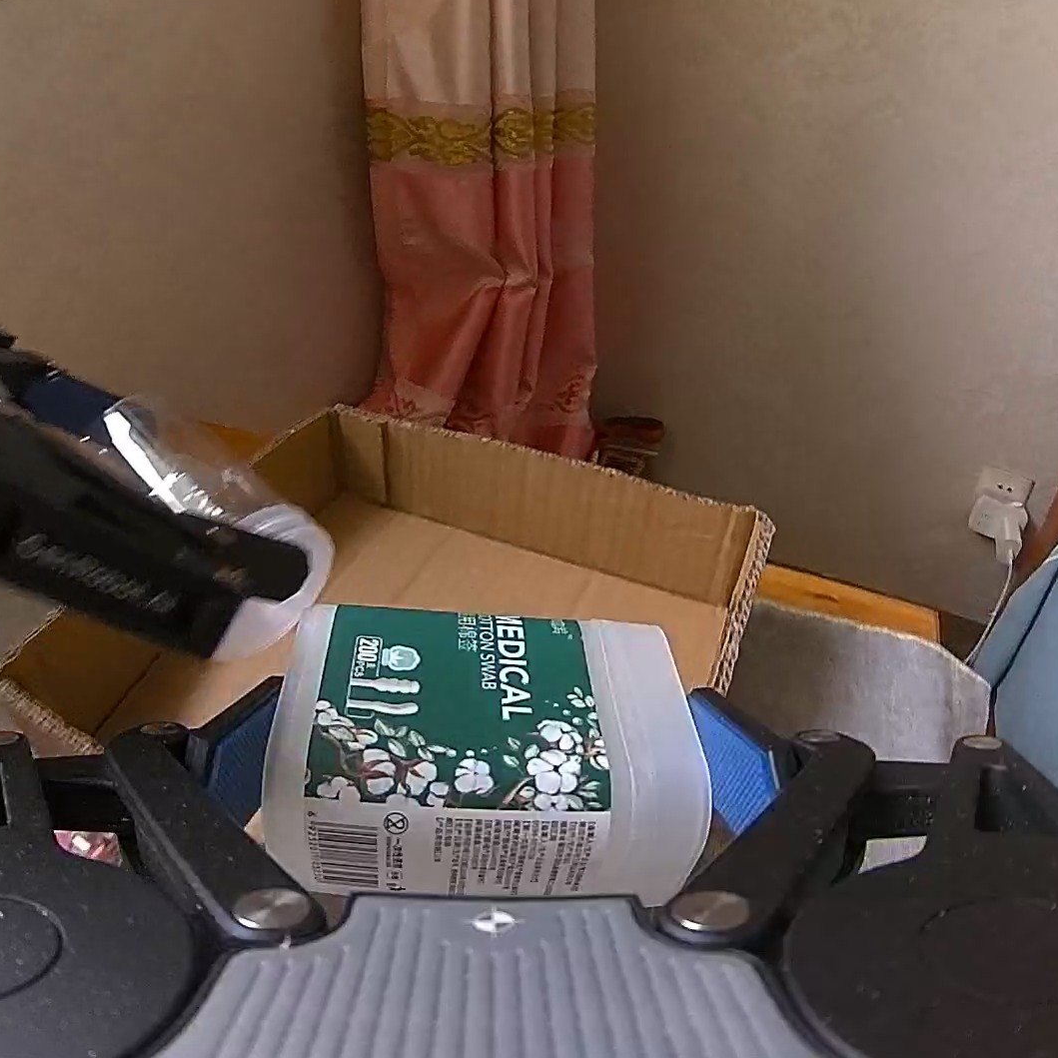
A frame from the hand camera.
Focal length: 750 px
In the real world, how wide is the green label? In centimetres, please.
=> 4.8
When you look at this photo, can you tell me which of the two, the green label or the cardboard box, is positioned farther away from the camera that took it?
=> cardboard box
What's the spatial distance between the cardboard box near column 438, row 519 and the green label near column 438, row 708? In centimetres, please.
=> 31.0
